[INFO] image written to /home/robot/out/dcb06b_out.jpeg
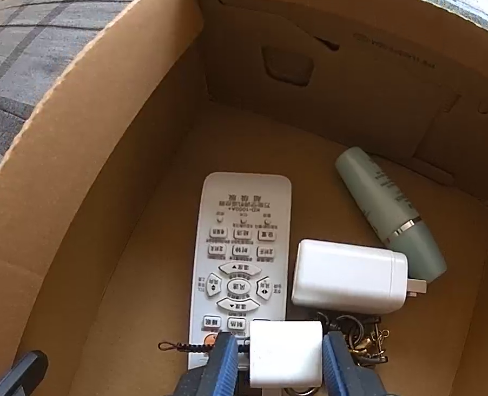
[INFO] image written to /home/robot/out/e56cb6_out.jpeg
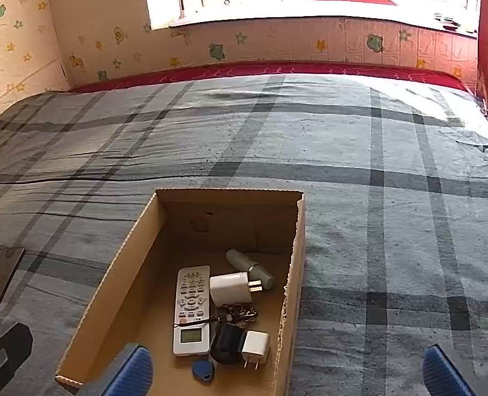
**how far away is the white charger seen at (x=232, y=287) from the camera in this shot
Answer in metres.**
0.405 m, roughly.

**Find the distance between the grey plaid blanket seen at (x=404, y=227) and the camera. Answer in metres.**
Roughly 0.490 m from the viewpoint.

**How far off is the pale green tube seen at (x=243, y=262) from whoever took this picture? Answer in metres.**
0.457 m.

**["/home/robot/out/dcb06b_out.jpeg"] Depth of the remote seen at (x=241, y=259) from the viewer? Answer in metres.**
Roughly 0.161 m from the viewpoint.

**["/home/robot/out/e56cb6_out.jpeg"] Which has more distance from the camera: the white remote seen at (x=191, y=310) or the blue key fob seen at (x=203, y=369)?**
It's the white remote.

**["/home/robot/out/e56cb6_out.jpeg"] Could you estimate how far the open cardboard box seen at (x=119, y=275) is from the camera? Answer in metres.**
It's 0.373 m away.

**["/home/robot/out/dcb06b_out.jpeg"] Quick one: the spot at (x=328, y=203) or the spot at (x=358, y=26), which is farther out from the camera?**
That's the spot at (x=328, y=203).

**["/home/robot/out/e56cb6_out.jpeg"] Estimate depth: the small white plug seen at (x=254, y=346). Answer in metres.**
Maybe 0.346 m.

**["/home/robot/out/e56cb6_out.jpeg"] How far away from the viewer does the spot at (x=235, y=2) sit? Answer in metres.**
It's roughly 1.804 m from the lens.

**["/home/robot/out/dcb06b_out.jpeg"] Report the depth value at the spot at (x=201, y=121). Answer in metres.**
Roughly 0.219 m from the viewpoint.

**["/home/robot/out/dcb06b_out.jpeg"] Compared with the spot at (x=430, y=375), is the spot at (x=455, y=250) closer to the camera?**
No.

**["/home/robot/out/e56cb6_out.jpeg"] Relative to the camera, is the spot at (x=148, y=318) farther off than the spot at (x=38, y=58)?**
No.

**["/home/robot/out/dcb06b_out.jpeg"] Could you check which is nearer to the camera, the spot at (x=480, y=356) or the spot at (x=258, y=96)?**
That would be the spot at (x=480, y=356).

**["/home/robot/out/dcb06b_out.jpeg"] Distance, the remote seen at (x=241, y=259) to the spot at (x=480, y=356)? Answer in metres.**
It's about 0.139 m.

